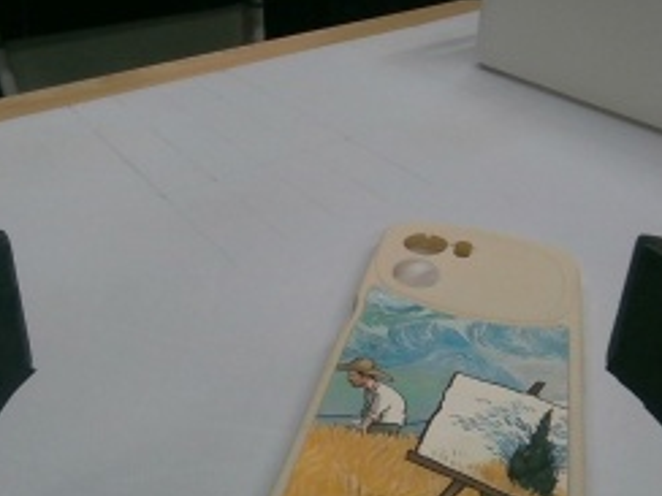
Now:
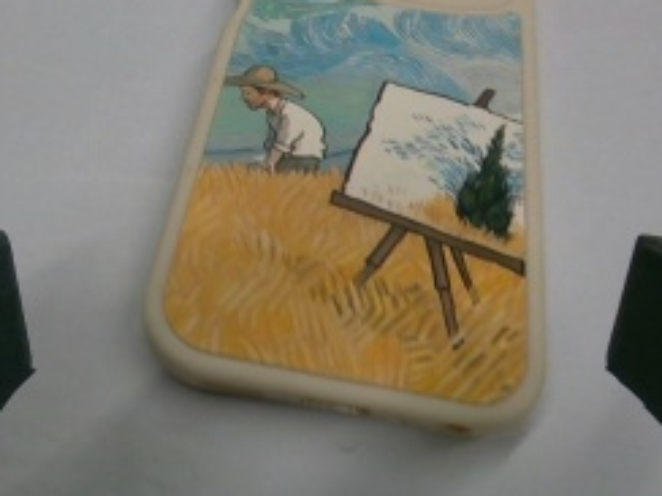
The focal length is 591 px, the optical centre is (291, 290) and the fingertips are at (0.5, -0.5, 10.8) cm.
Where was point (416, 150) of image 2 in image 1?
[477, 424]
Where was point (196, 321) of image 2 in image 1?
out of view
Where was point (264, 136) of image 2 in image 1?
[361, 407]
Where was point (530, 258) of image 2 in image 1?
out of view
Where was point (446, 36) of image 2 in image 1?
[506, 341]
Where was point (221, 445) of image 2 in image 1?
out of view
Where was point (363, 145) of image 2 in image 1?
[435, 417]
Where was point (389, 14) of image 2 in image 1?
[462, 325]
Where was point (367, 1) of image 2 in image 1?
[446, 315]
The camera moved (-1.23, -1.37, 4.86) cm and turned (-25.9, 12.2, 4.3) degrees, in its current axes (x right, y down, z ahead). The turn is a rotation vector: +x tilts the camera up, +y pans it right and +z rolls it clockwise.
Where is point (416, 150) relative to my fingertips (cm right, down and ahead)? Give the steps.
Match in image 1: (477, 424)
Lens distortion: small
Corrected for the turn = (477, 424) rotated by (25.9, -12.2, -4.3) degrees = (343, 142)
Shift in x = 343 - 416 = -73 px
Pixels from centre = 343 - 291 = 52 px
Depth = (focal length * move right - pixels from centre * move ahead) / shift = (591 * (-1.23) - 52 * 4.86) / (-73) = (-726.93 - 252.72) / (-73) = -979.65 / (-73) = 13.4 cm
Right of the camera = (x - centre x) * depth / focal length = (416 - 291) * 13.4 / 591 = 2.8 cm
Down from the camera = (y - centre y) * depth / focal length = (150 - 290) * 13.4 / 591 = -3.2 cm
Offset = (right, down, depth) - fingertips = (2.8, -3.2, 13.4) - (0.5, -0.5, 10.8) = (2.3, -2.7, 2.6) cm
Between the fingers? no
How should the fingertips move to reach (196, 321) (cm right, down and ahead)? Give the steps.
Match in image 1: out of view, so can't triangulate
Depth: about 11.4 cm
Right of the camera = (x - centre x) * depth / focal length = (196 - 291) * 11.4 / 591 = -1.8 cm
Down from the camera = (y - centre y) * depth / focal length = (321 - 290) * 11.4 / 591 = 0.6 cm
Offset = (right, down, depth) - fingertips = (-1.8, 0.6, 11.4) - (0.5, -0.5, 10.8) = (-2.3, 1.1, 0.6) cm
Between the fingers? maybe
